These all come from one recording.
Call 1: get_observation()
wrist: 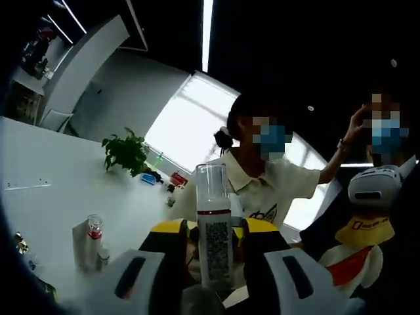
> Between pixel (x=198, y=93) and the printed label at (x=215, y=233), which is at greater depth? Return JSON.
{"result": "pixel (x=198, y=93)"}
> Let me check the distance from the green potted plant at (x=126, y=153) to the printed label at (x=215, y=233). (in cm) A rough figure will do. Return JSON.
{"result_cm": 91}
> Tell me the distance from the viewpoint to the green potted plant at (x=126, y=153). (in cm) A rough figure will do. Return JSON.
{"result_cm": 79}
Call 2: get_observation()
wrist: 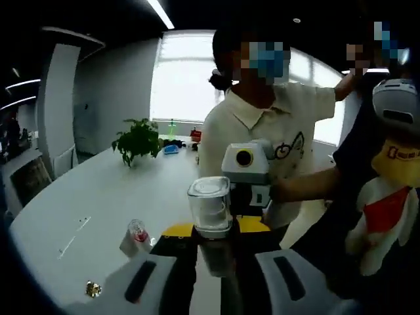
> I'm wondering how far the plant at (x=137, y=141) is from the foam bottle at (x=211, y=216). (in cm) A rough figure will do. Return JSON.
{"result_cm": 90}
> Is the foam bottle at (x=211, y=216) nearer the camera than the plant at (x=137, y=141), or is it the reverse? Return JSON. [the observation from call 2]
{"result": "foam bottle"}
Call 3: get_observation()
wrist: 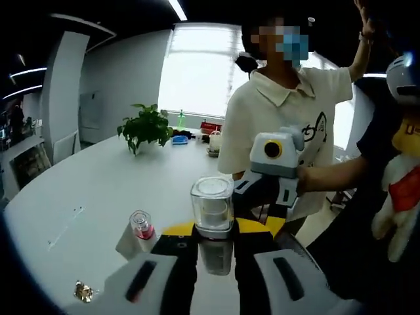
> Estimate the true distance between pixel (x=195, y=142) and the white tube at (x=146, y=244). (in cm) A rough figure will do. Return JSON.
{"result_cm": 111}
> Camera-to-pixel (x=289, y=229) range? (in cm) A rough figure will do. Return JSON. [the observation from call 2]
{"result_cm": 140}
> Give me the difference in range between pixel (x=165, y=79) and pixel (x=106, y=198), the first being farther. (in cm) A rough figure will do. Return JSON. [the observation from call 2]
{"result_cm": 156}
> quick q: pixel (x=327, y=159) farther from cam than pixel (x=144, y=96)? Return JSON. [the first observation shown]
{"result": true}
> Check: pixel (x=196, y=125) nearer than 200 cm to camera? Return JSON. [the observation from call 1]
{"result": false}
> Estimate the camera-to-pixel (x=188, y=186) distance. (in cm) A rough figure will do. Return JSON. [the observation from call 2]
{"result_cm": 78}
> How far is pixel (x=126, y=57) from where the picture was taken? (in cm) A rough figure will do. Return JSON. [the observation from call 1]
{"result_cm": 232}
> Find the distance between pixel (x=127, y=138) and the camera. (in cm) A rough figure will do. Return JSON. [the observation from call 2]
{"result_cm": 81}
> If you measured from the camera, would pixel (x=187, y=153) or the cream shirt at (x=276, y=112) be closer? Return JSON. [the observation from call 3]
{"result": "cream shirt at (x=276, y=112)"}
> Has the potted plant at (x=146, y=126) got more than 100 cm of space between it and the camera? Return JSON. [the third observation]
{"result": false}
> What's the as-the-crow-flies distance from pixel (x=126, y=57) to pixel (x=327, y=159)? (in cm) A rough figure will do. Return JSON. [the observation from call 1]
{"result_cm": 581}
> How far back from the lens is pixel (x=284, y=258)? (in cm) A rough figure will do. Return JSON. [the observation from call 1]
{"result_cm": 5}
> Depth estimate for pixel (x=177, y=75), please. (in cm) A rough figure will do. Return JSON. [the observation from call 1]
{"result_cm": 246}
